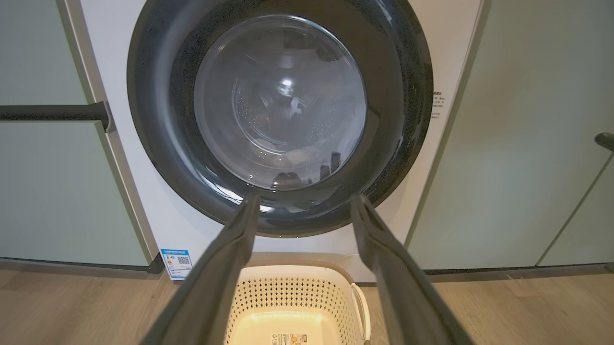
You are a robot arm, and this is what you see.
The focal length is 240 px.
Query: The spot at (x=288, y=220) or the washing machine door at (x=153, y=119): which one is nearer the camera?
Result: washing machine door at (x=153, y=119)
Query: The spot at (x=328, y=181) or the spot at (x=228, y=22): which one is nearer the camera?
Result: spot at (x=228, y=22)
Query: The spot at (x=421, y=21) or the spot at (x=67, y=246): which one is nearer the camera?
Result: spot at (x=421, y=21)
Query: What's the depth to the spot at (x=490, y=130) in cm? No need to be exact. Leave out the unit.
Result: 42
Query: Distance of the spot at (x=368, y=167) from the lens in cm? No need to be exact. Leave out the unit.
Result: 42
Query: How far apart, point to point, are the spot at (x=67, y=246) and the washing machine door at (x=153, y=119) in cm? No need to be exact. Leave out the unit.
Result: 49
